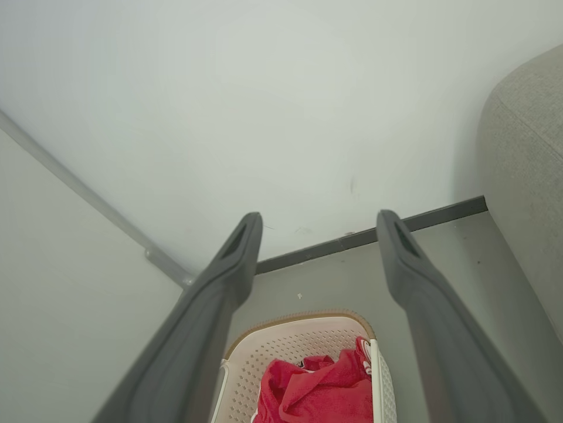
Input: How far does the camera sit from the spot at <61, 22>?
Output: About 51.1 cm.
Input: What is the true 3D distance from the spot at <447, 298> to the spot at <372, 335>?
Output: About 39.4 cm.
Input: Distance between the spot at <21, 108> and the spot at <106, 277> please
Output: About 42.0 cm.
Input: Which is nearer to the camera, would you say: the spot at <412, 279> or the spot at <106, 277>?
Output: The spot at <412, 279>.
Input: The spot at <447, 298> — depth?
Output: About 7.3 cm.
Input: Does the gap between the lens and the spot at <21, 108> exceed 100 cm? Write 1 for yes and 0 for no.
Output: 0
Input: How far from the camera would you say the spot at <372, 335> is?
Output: About 42.1 cm.
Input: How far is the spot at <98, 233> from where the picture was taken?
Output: About 76.6 cm.
